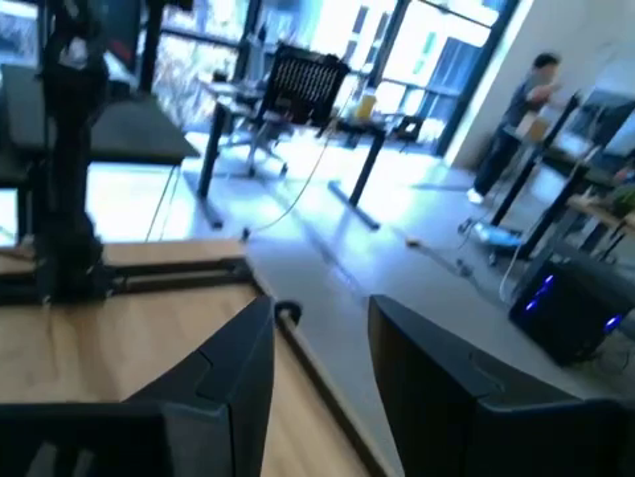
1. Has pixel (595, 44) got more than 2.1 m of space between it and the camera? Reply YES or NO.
YES.
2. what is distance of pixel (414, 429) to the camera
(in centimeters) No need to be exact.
8 cm.
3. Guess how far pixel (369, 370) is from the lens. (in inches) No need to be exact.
87 in.
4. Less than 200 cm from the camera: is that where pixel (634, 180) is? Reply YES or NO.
NO.
